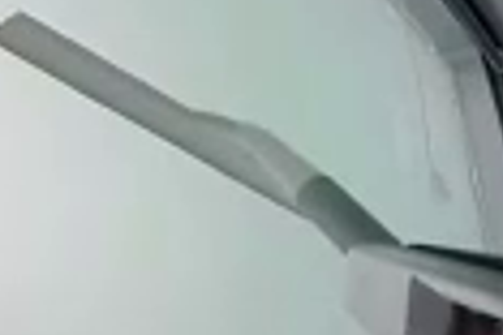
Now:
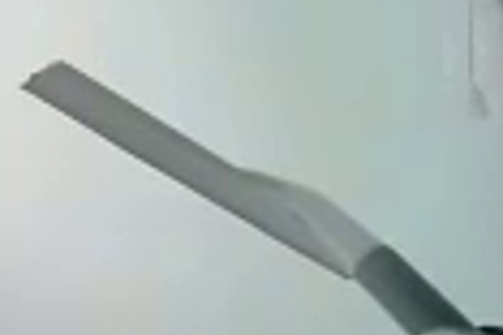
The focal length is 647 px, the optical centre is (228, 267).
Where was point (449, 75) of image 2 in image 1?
[401, 148]
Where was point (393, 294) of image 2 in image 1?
moved
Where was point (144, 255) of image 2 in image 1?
out of view
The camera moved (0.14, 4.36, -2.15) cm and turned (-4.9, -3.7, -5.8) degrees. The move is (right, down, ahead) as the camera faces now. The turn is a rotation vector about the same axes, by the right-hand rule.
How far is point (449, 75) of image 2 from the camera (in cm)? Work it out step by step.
In image 1: (401, 148)
Lens distortion: too large to triangulate
Depth by eye ≈ 61.9 cm
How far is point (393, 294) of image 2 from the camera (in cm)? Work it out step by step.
In image 1: it moved, so can't triangulate
Depth by eye ≈ 22.9 cm
